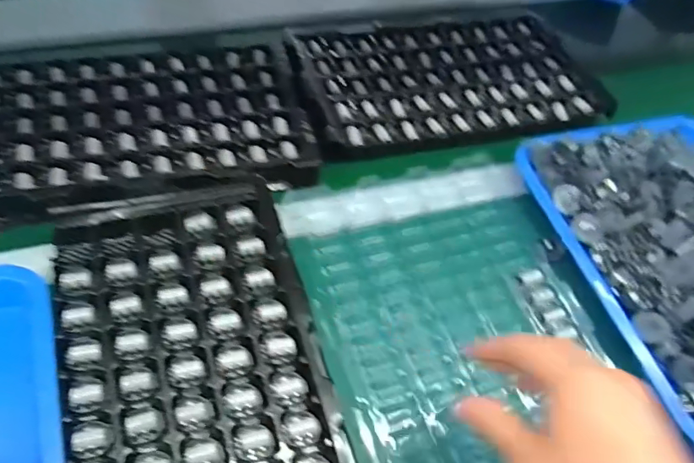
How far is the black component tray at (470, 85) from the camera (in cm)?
59.2
